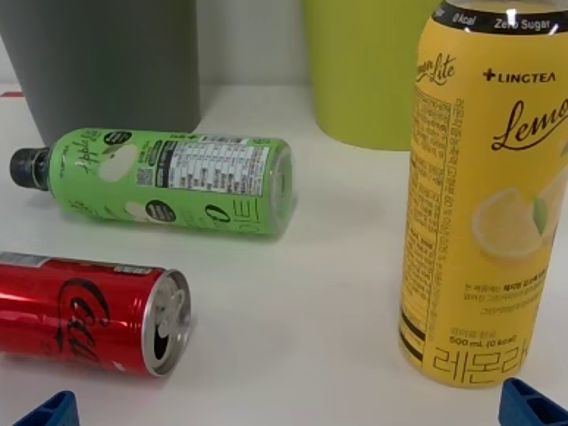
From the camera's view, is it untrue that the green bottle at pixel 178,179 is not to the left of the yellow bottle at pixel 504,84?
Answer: yes
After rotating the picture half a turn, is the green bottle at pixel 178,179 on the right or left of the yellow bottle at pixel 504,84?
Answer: right
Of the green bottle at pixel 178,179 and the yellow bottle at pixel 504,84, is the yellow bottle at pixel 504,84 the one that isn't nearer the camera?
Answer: no
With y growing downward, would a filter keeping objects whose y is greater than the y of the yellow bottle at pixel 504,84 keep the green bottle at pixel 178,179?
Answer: yes
